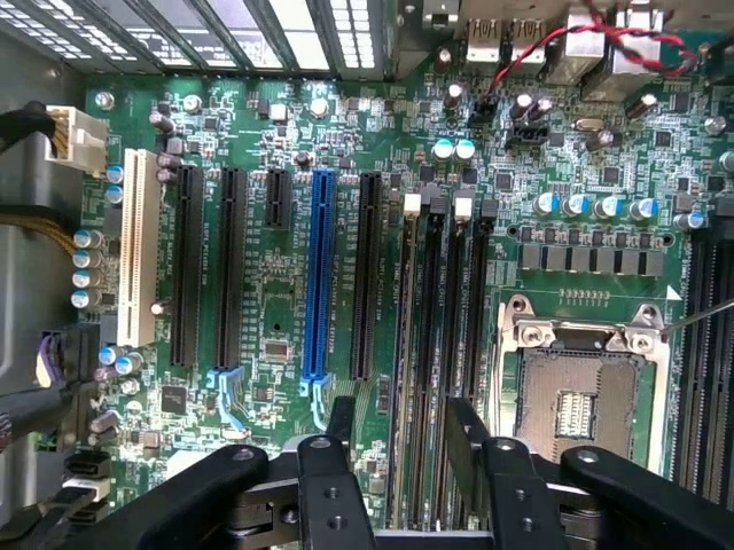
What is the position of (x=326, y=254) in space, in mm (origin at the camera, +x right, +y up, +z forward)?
(-18, 11, 199)

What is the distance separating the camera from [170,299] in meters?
0.205

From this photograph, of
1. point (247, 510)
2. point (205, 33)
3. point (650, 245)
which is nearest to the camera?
point (247, 510)

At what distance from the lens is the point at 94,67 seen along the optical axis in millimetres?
201

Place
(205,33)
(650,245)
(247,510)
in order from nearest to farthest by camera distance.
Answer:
1. (247,510)
2. (205,33)
3. (650,245)

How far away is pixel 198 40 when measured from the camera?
6.89 inches

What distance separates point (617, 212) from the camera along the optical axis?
0.189m

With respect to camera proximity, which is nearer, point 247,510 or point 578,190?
point 247,510

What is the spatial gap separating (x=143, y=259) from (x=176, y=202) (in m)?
0.029

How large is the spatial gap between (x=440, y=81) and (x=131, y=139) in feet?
0.470

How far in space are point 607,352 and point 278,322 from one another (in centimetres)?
14.6

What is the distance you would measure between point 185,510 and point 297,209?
0.472 feet

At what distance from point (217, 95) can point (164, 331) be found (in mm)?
111

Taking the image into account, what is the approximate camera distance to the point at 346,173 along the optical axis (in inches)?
7.96

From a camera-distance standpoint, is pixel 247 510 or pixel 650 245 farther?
pixel 650 245

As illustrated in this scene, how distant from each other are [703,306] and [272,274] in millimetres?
189

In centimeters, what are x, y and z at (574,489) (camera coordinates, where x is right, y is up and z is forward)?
(4.3, -4.4, 9.4)

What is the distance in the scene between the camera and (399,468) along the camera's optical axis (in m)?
0.202

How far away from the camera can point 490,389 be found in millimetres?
199

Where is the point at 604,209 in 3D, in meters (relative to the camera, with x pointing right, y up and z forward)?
(0.100, 0.030, 0.188)

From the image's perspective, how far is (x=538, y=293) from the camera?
0.649ft

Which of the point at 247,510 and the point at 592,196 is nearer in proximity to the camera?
the point at 247,510

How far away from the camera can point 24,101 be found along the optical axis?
0.186 metres
